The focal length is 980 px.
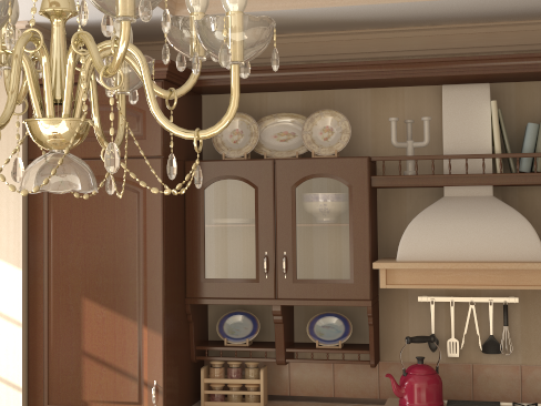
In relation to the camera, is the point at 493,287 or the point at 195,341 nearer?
the point at 493,287

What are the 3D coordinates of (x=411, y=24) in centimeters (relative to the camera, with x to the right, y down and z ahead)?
(62, -78, 432)

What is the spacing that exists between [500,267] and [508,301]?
46 cm

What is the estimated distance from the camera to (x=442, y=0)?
3.82 metres

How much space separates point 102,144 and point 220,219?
290 centimetres

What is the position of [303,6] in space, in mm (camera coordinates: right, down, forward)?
(131, -789, 3919)

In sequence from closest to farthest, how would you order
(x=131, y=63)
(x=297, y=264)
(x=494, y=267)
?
1. (x=131, y=63)
2. (x=494, y=267)
3. (x=297, y=264)

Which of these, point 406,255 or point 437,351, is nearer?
point 406,255

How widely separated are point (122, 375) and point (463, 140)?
1730 mm

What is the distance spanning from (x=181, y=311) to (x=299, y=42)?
4.37 ft

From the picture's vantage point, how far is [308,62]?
4506 millimetres

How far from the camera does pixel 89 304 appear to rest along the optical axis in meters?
4.08

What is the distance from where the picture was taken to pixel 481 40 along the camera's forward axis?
4.33m

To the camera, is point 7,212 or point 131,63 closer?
point 131,63

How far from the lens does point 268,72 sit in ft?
13.8

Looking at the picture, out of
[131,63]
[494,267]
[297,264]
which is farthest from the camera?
[297,264]

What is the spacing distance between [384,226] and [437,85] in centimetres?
67

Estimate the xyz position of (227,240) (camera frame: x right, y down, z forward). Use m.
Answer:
(-0.19, 0.16, 4.27)

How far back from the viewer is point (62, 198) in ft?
13.5

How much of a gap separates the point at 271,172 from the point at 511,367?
52.4 inches

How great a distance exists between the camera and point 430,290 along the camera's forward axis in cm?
438

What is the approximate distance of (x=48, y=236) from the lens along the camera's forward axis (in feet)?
13.5

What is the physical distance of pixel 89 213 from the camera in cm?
408
